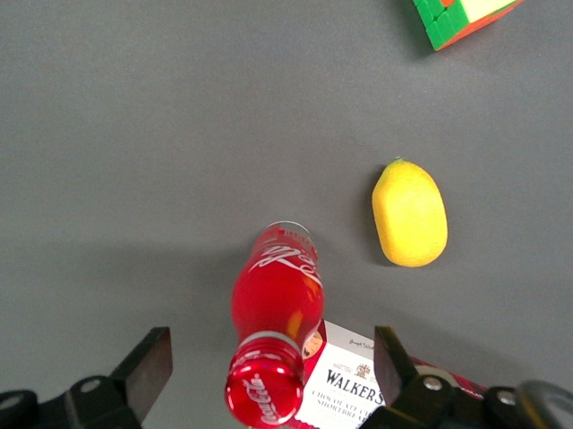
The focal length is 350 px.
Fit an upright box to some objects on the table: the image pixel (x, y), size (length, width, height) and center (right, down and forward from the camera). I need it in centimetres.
1. yellow lemon: [409, 214], [8.0, 4.7, 4.4], [9.1, -0.2, 26.8] cm

